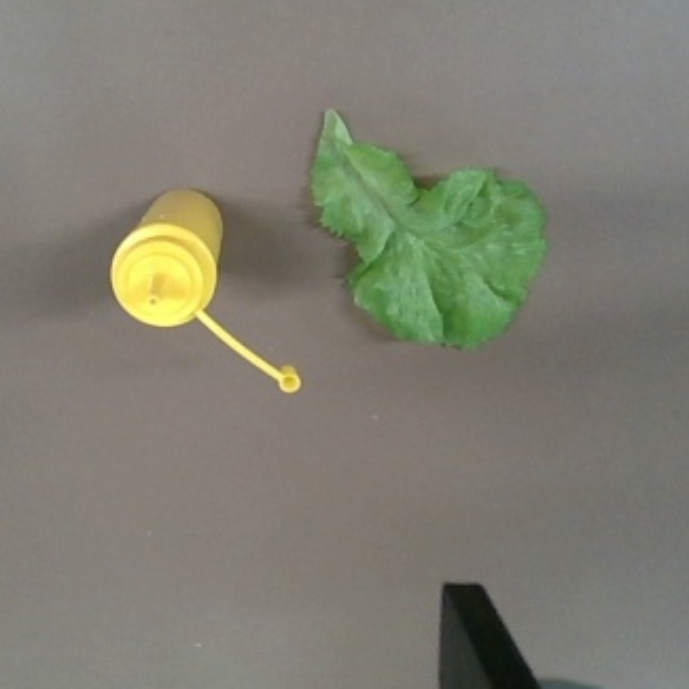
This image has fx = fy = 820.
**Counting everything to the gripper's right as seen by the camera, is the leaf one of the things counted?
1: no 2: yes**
2

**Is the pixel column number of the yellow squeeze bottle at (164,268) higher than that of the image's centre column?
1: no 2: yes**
1

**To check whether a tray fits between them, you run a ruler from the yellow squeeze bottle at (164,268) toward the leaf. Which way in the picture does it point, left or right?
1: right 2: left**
1

